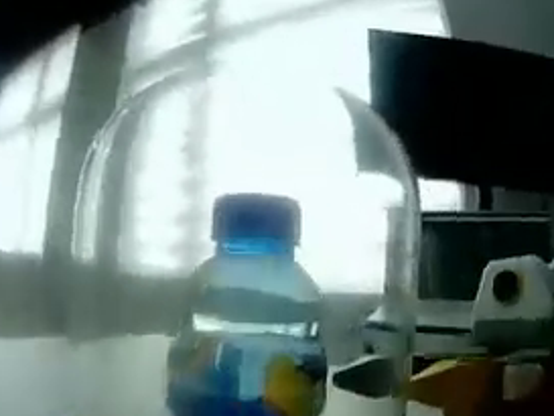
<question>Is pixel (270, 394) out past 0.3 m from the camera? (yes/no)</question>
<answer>no</answer>
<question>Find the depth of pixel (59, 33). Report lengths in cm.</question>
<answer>301.5 cm</answer>
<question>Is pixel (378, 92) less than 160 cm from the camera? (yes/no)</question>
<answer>yes</answer>
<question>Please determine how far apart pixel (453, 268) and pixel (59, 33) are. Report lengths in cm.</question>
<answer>339.4 cm</answer>
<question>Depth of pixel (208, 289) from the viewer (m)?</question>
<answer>0.167 m</answer>
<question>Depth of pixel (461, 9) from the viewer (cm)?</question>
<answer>137.2 cm</answer>
